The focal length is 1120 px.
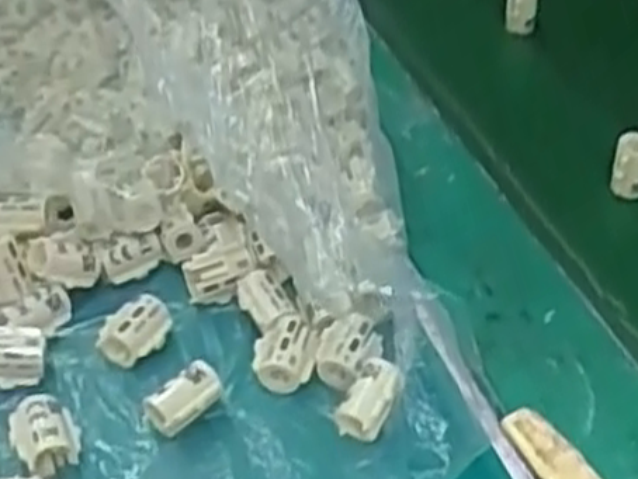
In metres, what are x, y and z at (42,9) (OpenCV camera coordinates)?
(-0.114, -0.095, 0.459)

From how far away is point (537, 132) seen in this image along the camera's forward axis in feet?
1.641

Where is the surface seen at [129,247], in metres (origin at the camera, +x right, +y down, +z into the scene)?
(-0.063, 0.003, 0.375)

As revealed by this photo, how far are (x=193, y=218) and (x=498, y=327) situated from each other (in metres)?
0.108

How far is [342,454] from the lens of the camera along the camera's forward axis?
1.061ft

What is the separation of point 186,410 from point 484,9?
10.32 inches

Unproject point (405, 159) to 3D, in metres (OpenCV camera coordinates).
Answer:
(0.032, -0.030, 0.419)

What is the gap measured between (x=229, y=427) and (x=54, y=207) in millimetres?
106

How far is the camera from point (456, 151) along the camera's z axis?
0.435m

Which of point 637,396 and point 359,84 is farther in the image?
point 359,84

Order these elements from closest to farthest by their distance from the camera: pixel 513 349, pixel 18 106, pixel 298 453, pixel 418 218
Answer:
pixel 298 453 < pixel 513 349 < pixel 418 218 < pixel 18 106

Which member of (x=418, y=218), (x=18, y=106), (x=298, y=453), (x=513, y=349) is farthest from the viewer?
(x=18, y=106)

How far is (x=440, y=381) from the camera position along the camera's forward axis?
1.032 feet

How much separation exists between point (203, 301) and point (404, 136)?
110 millimetres

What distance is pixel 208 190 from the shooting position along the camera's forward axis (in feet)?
1.261

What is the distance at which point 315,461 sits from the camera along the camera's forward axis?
0.322 meters

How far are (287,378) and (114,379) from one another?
0.056m

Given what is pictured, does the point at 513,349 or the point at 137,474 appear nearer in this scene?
the point at 137,474

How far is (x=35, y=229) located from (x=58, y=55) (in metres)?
0.110

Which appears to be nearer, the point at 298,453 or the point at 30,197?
the point at 298,453

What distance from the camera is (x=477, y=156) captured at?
1.409 ft

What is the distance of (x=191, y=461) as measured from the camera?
32.5 centimetres

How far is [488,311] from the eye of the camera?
14.44 inches
